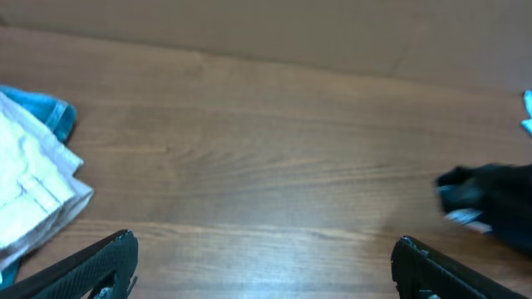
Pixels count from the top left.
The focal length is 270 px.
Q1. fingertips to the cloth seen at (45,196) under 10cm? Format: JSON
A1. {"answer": false}

